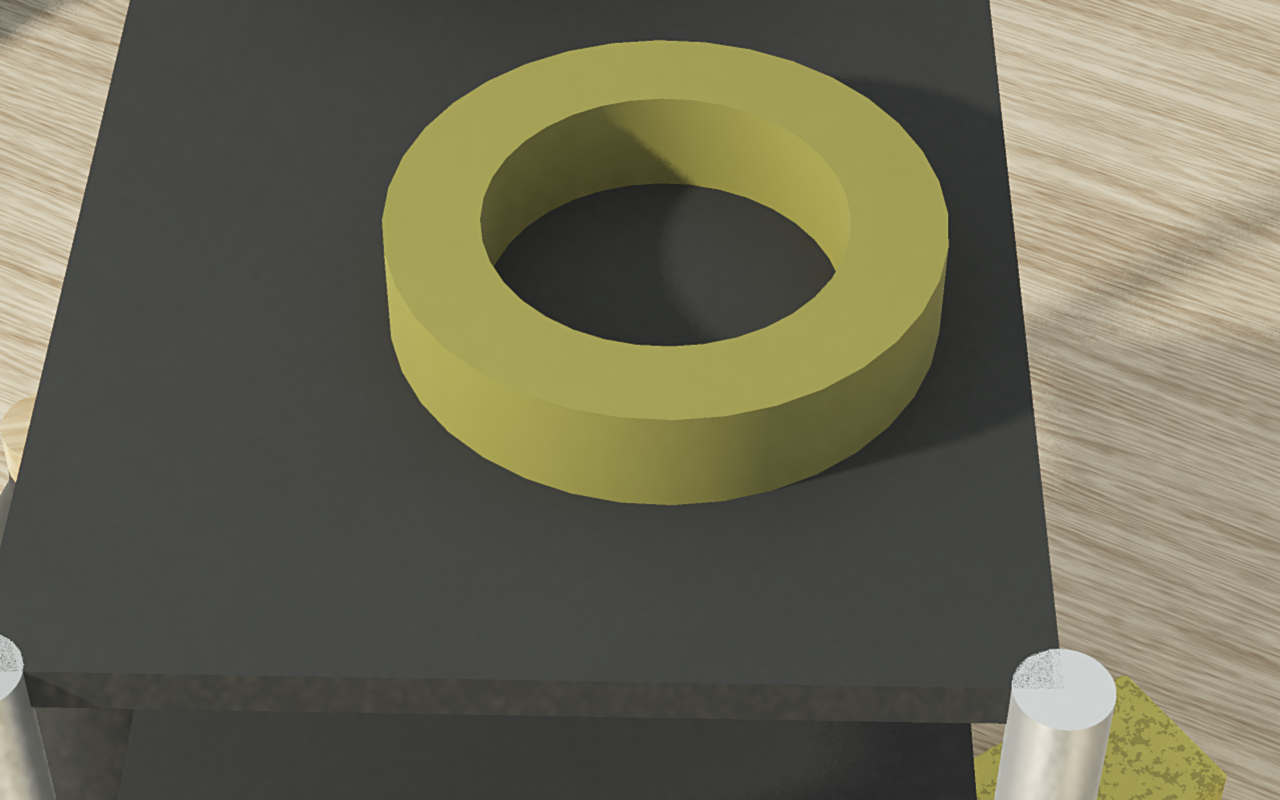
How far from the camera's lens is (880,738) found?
687mm

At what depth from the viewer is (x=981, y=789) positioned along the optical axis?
1134mm

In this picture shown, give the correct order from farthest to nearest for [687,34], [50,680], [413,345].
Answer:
[687,34] > [413,345] > [50,680]

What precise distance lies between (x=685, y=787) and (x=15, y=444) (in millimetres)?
307

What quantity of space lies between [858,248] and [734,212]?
51mm

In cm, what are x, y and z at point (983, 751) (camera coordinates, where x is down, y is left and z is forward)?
(14.8, -14.4, 119.7)

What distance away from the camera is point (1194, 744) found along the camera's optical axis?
1.150 m

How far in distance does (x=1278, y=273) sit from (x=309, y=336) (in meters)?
0.898

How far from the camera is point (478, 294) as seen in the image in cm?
56.8

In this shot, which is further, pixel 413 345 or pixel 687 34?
pixel 687 34

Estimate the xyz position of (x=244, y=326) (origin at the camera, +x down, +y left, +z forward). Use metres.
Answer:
(-0.015, 0.083, 0.596)

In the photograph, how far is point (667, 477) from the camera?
0.555 meters

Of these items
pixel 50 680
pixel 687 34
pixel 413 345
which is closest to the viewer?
pixel 50 680

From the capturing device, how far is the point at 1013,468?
0.568 meters

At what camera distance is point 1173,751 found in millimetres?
1147

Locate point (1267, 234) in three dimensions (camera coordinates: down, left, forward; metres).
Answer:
(-0.083, -0.313, 1.424)

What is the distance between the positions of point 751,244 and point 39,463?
15.8 cm

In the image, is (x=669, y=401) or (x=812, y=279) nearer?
(x=669, y=401)

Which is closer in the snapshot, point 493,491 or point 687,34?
point 493,491

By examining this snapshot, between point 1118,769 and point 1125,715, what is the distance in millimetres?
28

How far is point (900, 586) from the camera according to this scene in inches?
21.49

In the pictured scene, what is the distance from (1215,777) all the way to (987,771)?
91mm

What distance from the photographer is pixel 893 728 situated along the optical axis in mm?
689
